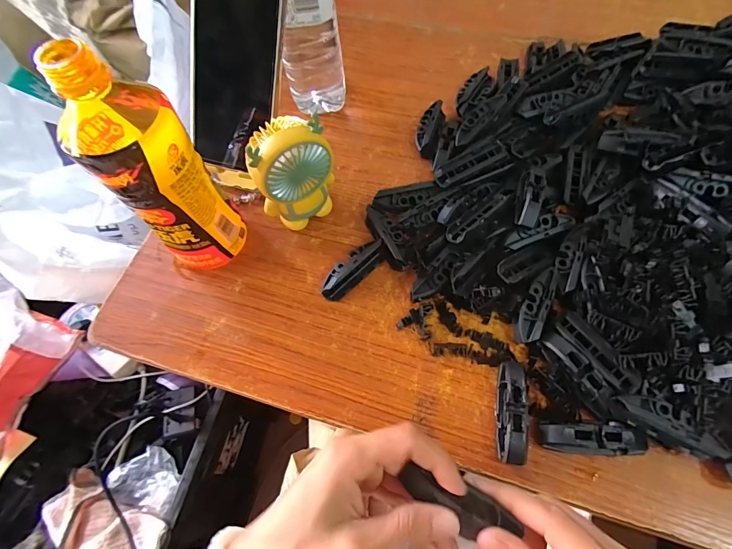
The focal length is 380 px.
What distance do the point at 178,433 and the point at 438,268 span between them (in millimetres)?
485

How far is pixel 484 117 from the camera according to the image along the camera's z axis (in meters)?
0.381

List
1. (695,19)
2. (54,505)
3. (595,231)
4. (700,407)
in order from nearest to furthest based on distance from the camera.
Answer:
(700,407)
(595,231)
(695,19)
(54,505)

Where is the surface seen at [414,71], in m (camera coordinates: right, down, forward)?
(0.061, -0.253, 0.468)

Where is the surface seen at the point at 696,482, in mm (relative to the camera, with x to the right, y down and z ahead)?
(231, 146, 258)

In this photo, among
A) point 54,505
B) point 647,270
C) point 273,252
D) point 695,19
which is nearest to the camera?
point 647,270

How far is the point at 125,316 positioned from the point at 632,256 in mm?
437

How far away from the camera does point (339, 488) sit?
0.627ft

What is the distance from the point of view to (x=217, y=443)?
593 mm

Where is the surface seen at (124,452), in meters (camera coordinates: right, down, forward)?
(-0.370, 0.272, 0.585)

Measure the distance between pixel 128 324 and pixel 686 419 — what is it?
44.5 cm

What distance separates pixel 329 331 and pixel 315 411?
0.218ft

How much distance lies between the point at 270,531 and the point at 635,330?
271mm

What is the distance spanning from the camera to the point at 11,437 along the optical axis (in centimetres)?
57.1

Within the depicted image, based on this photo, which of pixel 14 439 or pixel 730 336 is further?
pixel 14 439

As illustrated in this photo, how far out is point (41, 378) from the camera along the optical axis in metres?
0.558

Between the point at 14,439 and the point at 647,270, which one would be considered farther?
the point at 14,439

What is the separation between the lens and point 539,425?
27.7 centimetres

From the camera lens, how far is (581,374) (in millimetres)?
281

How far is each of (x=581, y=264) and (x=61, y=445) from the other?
799 millimetres

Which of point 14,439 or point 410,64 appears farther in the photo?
point 14,439

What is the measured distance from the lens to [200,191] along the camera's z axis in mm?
296

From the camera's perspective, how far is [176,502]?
0.551 m
